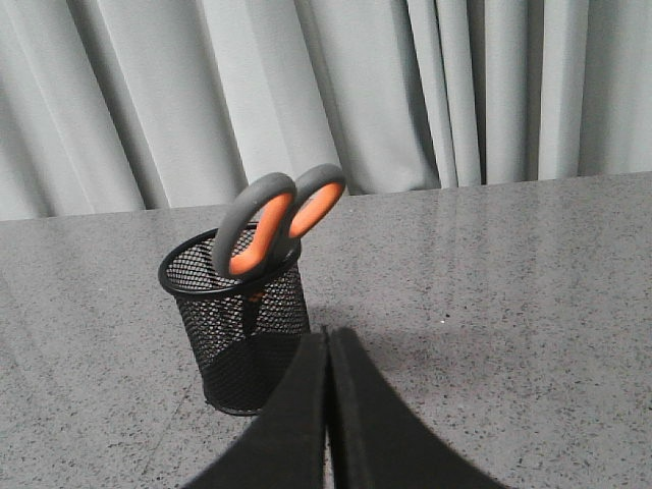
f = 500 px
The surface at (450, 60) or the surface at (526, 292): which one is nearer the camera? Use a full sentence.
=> Between the surface at (450, 60) and the surface at (526, 292), the one that comes first in depth is the surface at (526, 292).
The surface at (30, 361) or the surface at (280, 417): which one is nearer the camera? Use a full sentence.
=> Between the surface at (30, 361) and the surface at (280, 417), the one that comes first in depth is the surface at (280, 417).
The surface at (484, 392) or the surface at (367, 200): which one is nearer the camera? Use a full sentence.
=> Between the surface at (484, 392) and the surface at (367, 200), the one that comes first in depth is the surface at (484, 392).
